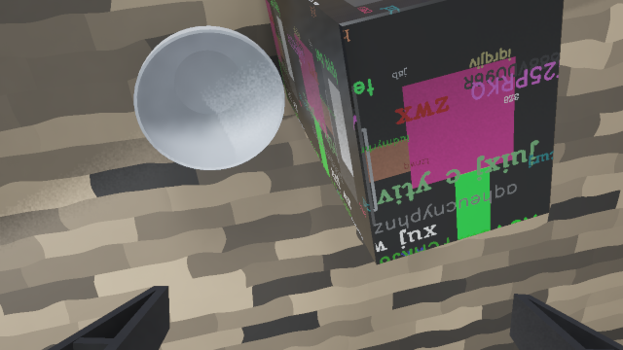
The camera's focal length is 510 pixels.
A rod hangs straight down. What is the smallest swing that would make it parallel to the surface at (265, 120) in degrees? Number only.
19
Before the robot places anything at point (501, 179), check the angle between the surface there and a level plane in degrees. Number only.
0
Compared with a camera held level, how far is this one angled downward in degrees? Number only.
59
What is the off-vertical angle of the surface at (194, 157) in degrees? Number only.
7
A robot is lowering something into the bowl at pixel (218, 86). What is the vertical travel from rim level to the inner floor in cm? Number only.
4.2
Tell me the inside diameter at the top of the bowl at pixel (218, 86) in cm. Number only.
8.8
